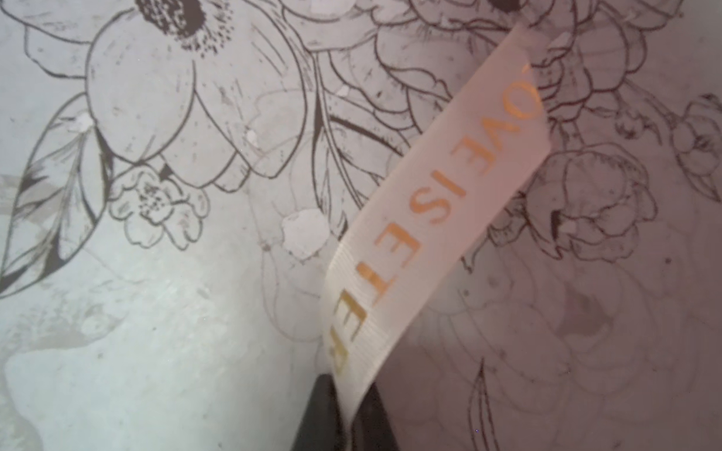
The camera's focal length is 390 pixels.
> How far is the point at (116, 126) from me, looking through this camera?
Maybe 3.7 in.
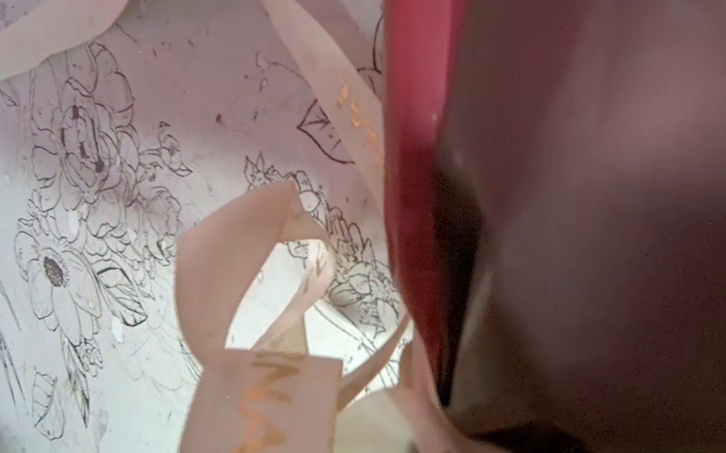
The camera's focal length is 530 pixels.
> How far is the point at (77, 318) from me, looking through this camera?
Maybe 11.7 in.
